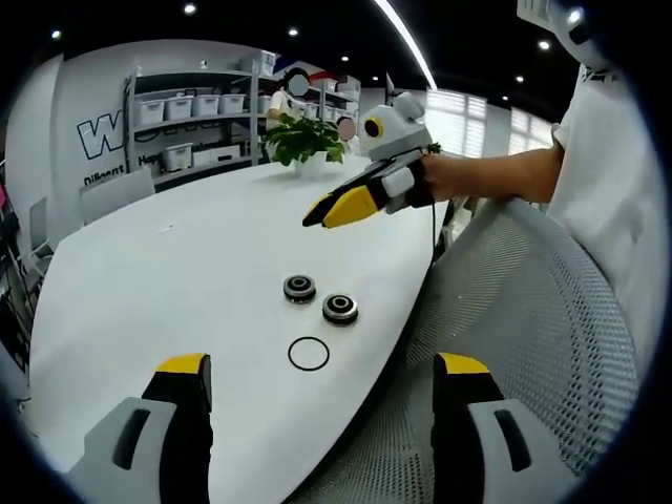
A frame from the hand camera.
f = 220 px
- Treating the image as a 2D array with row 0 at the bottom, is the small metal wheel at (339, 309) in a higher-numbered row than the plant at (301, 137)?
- no
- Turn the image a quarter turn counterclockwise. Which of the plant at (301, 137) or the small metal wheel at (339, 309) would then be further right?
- the small metal wheel
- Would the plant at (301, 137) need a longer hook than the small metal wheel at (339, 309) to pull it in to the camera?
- yes
